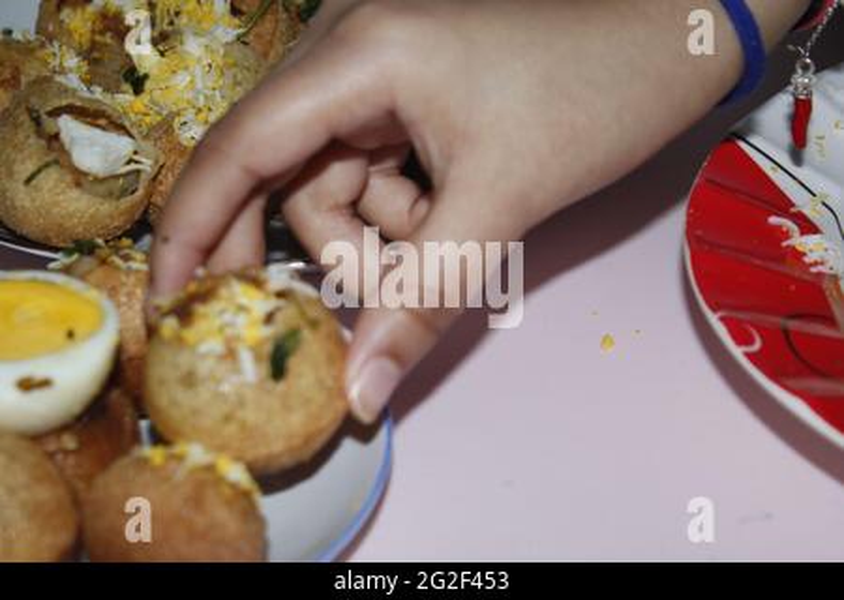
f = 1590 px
Q: Actual length of the hanging tassel ornament located at (803, 102), please. Measure in cm.
A: approximately 2.8 cm
Q: How wide do my fingers need to spread to hold the fried puri ball located at (248, 370), in cm?
A: approximately 4.8 cm
Q: How much jaw opening does the hanging tassel ornament located at (803, 102) require, in cm?
A: approximately 0.6 cm
Q: The hanging tassel ornament located at (803, 102) — depth, in cm?
A: approximately 48.5 cm
Q: From where this photo was taken, how far away is the fried puri ball located at (248, 370), in cm?
A: approximately 36.1 cm
